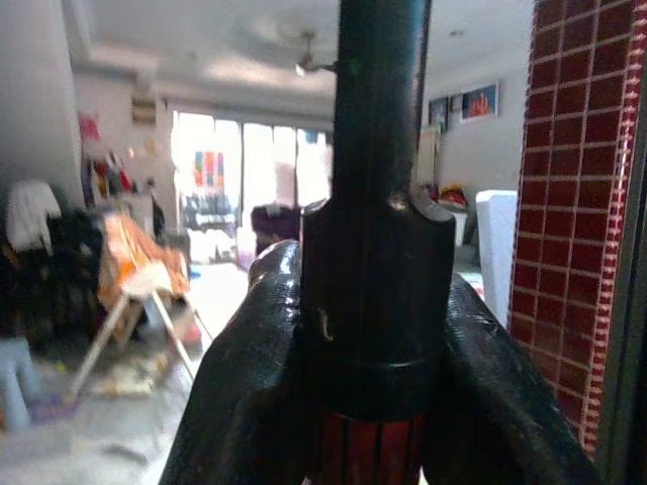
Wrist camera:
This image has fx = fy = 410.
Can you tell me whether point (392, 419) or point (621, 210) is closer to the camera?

Point (392, 419)

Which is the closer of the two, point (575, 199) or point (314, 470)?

Point (314, 470)

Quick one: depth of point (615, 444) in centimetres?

67.4 cm

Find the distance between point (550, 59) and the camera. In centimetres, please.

71.4 cm

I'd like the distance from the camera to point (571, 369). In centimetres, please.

67.1 cm

